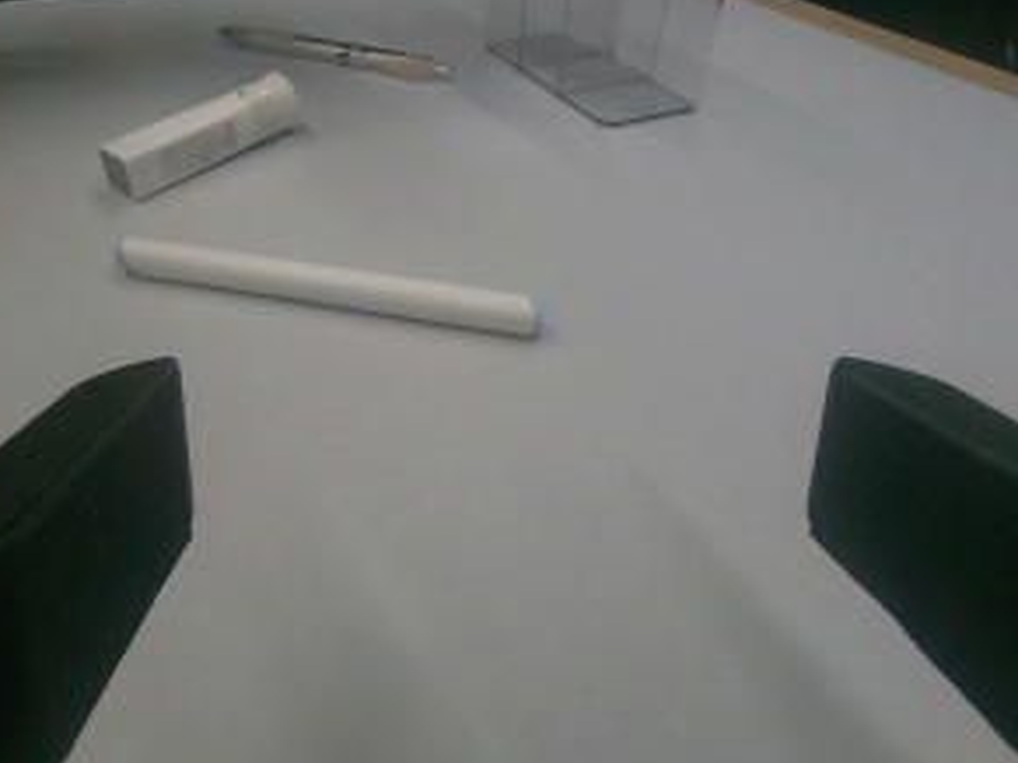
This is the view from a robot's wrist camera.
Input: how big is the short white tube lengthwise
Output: 9.0 cm
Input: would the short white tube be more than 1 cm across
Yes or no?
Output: Yes
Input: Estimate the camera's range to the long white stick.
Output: 24.9 cm
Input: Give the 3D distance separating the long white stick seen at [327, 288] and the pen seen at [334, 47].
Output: 23.0 cm
